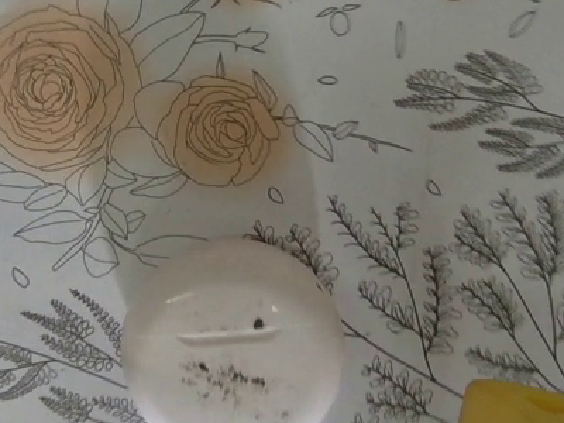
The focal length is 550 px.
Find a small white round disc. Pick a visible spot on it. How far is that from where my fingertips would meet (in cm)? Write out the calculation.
Where the fingertips would meet: at (215, 410), depth ≈ 9.3 cm
Small white round disc: at (233, 351), depth ≈ 11.4 cm
Forward = object depth − fingertip depth = 11.4 − 9.3 = 2.1 cm
Right of the fingertips ≈ 0.4 cm
Down from the fingertips ≈ -0.4 cm
Total distance = √(forward² + right² + down²) = √(2.1² + 0.4² + (-0.4)²) = 2.2 cm
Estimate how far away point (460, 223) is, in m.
0.132
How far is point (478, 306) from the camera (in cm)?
13.3
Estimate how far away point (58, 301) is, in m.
0.136
